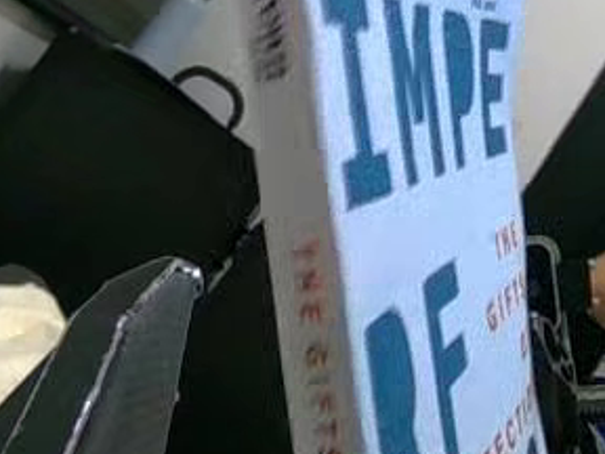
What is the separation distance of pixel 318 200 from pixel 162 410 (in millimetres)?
49

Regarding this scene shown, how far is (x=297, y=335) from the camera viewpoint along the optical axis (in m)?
0.146

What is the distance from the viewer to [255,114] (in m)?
0.141

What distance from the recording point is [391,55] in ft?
0.558

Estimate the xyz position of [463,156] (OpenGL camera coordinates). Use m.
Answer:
(0.040, 0.018, -0.212)

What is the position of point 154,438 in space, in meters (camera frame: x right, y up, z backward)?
(-0.016, -0.023, -0.100)

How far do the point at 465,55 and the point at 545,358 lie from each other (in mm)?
141

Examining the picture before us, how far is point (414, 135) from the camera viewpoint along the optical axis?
18.0cm

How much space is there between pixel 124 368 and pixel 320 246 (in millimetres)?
57

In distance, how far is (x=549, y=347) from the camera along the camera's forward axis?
32.1cm

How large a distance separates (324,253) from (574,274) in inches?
10.34

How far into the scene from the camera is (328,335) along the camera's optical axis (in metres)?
0.144

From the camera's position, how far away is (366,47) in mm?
157

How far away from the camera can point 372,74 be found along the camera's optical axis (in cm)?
16.0

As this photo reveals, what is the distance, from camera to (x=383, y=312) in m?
0.157

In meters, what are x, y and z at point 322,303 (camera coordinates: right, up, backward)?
(0.003, -0.012, -0.144)
